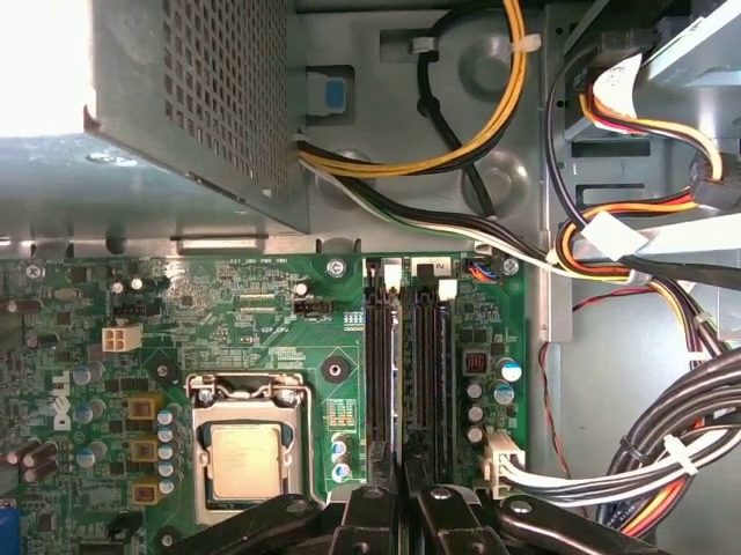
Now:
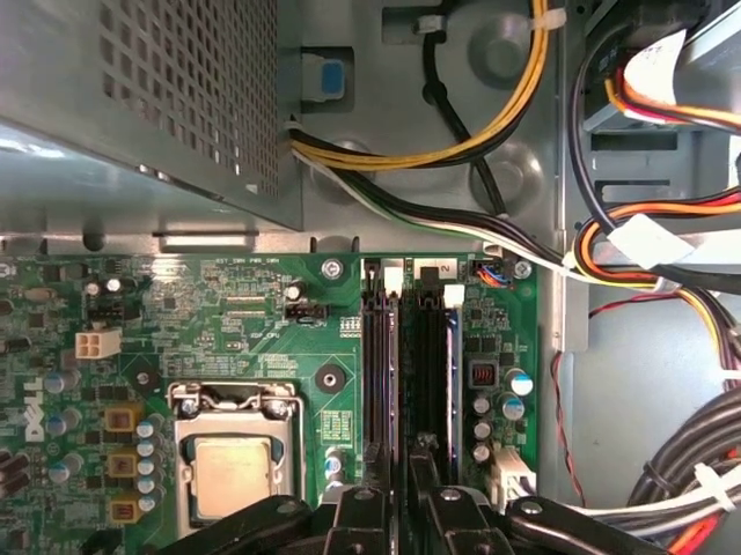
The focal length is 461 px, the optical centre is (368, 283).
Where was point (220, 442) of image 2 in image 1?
[234, 428]
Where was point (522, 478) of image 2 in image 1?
[512, 455]
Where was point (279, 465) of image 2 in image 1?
[289, 449]
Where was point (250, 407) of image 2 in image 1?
[262, 396]
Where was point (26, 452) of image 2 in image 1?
[54, 441]
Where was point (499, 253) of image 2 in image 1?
[489, 252]
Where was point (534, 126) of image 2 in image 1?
[520, 136]
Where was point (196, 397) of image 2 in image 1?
[211, 387]
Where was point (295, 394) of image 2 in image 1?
[303, 384]
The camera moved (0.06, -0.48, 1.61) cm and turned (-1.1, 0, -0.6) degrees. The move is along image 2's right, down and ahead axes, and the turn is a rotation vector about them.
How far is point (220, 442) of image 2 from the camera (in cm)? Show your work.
In image 1: (234, 428)
Lens distortion: small
Without the rotation = (234, 428) rotated by (1.1, 0, 0.6) degrees = (233, 417)
Shift in y = 417 - 442 = -25 px
Pixels from centre = 417 - 283 = 134 px
Depth = (focal length * move down - pixels from centre * move ahead) / shift = (461 * (-0.48) - 134 * 1.61) / (-25) = (-221.28 - 215.74) / (-25) = -437.02 / (-25) = 17.5 cm
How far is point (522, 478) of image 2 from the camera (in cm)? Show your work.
In image 1: (512, 455)
Lens distortion: small
Without the rotation = (512, 455) rotated by (1.1, 0, 0.6) degrees = (509, 446)
Shift in y = 446 - 478 = -32 px
Pixels from centre = 446 - 283 = 163 px
Depth = (focal length * move down - pixels from centre * move ahead) / shift = (461 * (-0.48) - 163 * 1.61) / (-32) = (-221.28 - 262.43) / (-32) = -483.71 / (-32) = 15.1 cm
